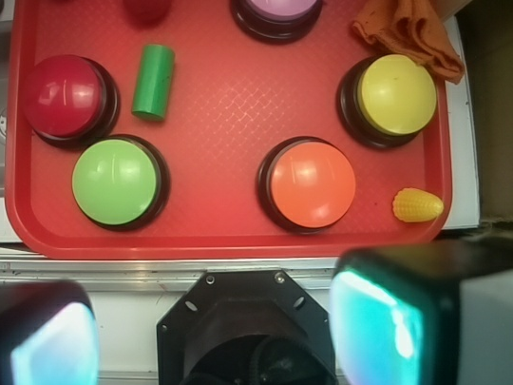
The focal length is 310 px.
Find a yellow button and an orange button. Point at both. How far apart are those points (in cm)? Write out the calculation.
Yellow button: at (397, 91), depth ≈ 28.1 cm
Orange button: at (313, 182), depth ≈ 27.8 cm
Difference across the image ≈ 11.7 cm
Depth difference = 28.1 − 27.8 = 0.3 cm
Straight-line distance = √(difference across the image² + depth difference²) = √(11.7² + 0.3²) = 11.7 cm
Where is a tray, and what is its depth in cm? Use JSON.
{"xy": [245, 94], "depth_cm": 32.2}
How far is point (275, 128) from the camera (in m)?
0.320
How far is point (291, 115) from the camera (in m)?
0.322
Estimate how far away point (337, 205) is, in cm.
27.8
